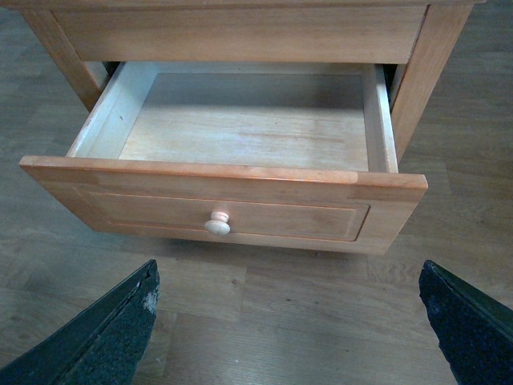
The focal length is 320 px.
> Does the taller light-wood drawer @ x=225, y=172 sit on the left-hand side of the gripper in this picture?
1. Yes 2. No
1
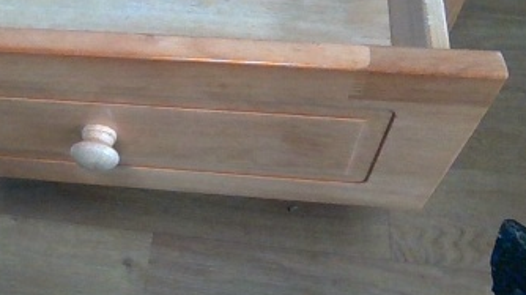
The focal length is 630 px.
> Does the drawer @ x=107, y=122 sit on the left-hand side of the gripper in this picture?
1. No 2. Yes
2
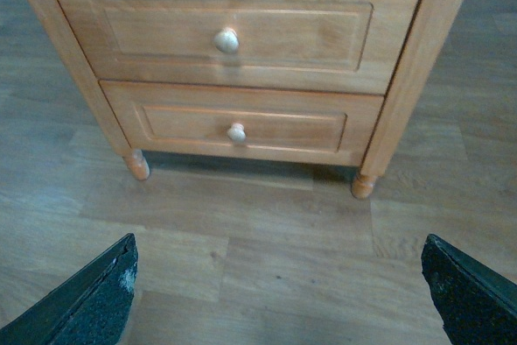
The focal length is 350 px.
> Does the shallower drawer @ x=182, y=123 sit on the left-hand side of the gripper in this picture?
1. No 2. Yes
2
